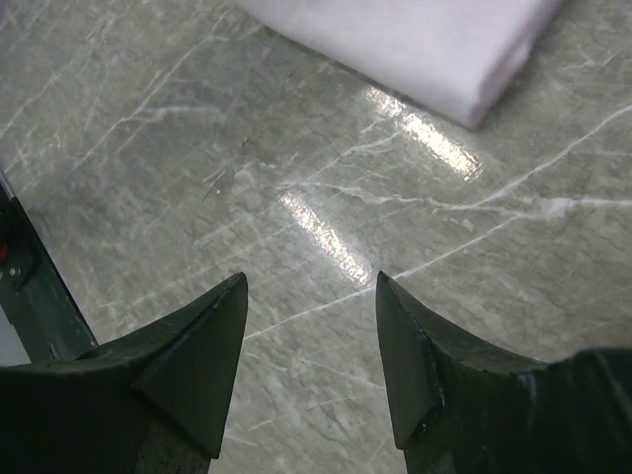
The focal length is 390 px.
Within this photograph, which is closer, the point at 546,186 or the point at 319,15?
the point at 546,186

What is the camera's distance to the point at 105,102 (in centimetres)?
46.1

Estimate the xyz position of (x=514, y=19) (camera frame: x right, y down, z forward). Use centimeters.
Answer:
(12.1, -13.6, 24.3)

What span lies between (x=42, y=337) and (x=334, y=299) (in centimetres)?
42.8

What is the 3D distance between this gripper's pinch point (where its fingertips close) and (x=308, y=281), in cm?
18.1

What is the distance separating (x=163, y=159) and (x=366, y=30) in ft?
0.82

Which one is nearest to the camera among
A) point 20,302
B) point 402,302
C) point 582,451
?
point 582,451

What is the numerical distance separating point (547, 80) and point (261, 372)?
0.32m

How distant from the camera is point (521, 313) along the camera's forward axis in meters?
0.26

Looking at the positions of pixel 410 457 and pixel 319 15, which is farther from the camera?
pixel 319 15

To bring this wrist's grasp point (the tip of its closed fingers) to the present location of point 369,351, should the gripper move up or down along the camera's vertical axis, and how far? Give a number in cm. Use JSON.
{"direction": "down", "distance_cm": 7.2}

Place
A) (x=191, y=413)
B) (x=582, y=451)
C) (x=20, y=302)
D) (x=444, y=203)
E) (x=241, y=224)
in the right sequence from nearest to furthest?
(x=582, y=451) < (x=191, y=413) < (x=444, y=203) < (x=241, y=224) < (x=20, y=302)

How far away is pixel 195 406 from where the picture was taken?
3.53 inches

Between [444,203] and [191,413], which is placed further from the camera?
[444,203]

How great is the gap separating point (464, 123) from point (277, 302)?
0.682 ft

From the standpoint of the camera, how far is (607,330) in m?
0.23

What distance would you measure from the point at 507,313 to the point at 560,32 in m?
0.19

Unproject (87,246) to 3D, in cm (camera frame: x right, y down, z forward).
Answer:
(-29.0, 1.4, 47.4)

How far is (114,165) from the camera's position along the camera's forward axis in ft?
1.48

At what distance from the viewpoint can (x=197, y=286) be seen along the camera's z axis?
1.270 ft

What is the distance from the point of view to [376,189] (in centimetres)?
30.2

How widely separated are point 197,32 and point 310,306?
11.78 inches

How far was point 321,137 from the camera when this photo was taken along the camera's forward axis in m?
0.33

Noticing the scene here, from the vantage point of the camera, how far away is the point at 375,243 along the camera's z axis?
30.2cm

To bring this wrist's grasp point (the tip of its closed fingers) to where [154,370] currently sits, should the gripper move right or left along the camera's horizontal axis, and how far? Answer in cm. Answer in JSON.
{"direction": "left", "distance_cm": 2.5}

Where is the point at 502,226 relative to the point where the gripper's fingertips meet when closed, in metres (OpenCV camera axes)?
(0.126, -0.024, 0.112)

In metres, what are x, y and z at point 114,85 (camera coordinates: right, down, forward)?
(-0.247, -0.176, 0.453)
